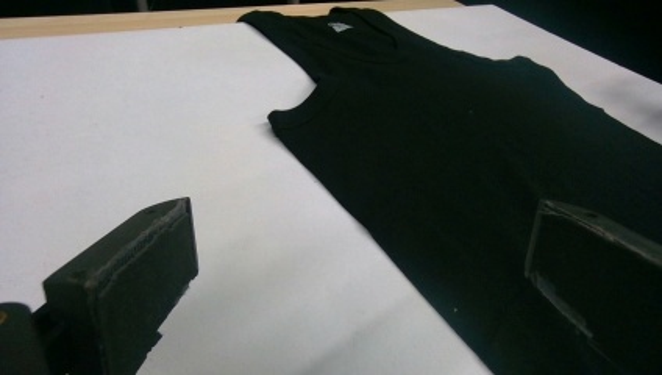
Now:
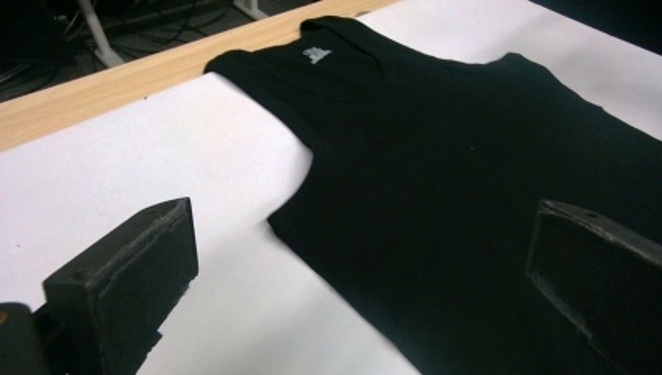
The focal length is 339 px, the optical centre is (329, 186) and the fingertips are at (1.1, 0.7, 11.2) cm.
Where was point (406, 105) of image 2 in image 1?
[414, 73]
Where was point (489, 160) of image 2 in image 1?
[487, 123]
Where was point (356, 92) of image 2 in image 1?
[370, 57]
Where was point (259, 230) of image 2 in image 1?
[260, 129]
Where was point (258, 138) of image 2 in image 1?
[274, 70]
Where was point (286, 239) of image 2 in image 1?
[282, 138]
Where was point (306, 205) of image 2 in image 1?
[307, 117]
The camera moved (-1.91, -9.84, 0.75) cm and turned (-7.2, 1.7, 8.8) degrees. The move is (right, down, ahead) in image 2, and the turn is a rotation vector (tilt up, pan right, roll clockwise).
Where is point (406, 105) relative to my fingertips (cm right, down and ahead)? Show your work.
Same point in image 1: (414, 73)
Lens distortion: small
Without the rotation = (414, 73) rotated by (7.2, -1.7, -8.8) degrees = (385, 13)
Parallax in y = 13 - 105 = -92 px
Pixels from centre = 13 - 186 = -173 px
Depth = (focal length * move down - pixels from centre * move ahead) / parallax = (339 * (-9.84) - (-173) * 0.75) / (-92) = (-3335.76 - (-129.75)) / (-92) = -3206.01 / (-92) = 34.8 cm
Right of the camera = (x - centre x) * depth / focal length = (406 - 329) * 34.8 / 339 = 7.9 cm
Down from the camera = (y - centre y) * depth / focal length = (105 - 186) * 34.8 / 339 = -8.3 cm
From the fingertips = (right, down, depth) - fingertips = (7.9, -8.3, 34.8) - (1.1, 0.7, 11.2) = (6.8, -9.0, 23.6) cm
Between the fingers? no
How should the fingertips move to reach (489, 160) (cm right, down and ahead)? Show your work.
Same point in image 1: (487, 123)
Lens distortion: small
Without the rotation = (487, 123) rotated by (7.2, -1.7, -8.8) degrees = (465, 55)
Parallax in y = 55 - 160 = -105 px
Pixels from centre = 55 - 186 = -131 px
Depth = (focal length * move down - pixels from centre * move ahead) / parallax = (339 * (-9.84) - (-131) * 0.75) / (-105) = (-3335.76 - (-98.25)) / (-105) = -3237.51 / (-105) = 30.8 cm
Right of the camera = (x - centre x) * depth / focal length = (489 - 329) * 30.8 / 339 = 14.5 cm
Down from the camera = (y - centre y) * depth / focal length = (160 - 186) * 30.8 / 339 = -2.4 cm
From the fingertips = (right, down, depth) - fingertips = (14.5, -2.4, 30.8) - (1.1, 0.7, 11.2) = (13.4, -3.1, 19.6) cm
Between the fingers? no
